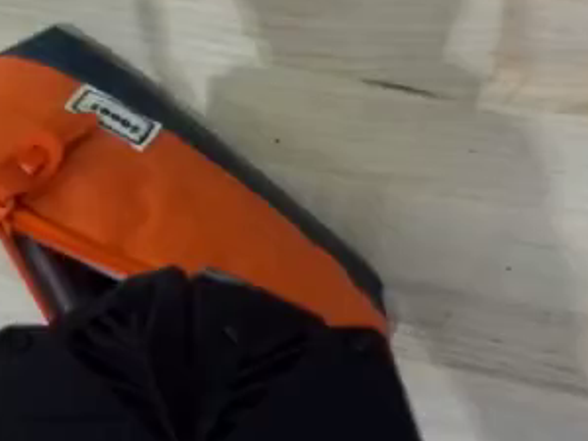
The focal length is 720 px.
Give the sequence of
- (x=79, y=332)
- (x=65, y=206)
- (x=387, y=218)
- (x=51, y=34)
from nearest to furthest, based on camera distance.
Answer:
(x=79, y=332) < (x=65, y=206) < (x=51, y=34) < (x=387, y=218)

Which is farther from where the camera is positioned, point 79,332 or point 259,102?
point 259,102

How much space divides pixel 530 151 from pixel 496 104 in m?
0.027

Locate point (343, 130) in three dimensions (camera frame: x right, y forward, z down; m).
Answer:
(0.022, 0.334, -0.041)

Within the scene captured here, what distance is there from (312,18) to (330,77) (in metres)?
0.027

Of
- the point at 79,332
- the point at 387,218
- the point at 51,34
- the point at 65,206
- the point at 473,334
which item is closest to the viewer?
the point at 79,332

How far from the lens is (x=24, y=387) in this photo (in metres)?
0.145

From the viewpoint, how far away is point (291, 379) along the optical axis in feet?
0.526

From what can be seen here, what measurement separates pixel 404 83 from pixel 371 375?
0.190 metres

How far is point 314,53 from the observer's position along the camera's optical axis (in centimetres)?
32.1

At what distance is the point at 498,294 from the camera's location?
364 mm

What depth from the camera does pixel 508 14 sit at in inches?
12.35

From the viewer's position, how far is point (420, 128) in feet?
1.093

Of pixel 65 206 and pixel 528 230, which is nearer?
pixel 65 206

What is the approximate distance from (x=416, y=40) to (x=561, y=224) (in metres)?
0.109

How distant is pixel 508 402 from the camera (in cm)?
38.7

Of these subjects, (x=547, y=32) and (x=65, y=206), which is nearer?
(x=65, y=206)

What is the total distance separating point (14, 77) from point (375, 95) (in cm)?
15.6

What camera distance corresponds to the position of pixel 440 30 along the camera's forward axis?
1.038 feet

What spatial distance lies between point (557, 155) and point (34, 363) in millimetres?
258

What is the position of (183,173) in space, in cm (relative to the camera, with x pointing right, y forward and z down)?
(-4.5, 28.6, -1.9)

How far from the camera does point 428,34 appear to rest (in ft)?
1.041

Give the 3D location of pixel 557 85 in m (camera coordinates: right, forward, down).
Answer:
(0.109, 0.325, -0.057)
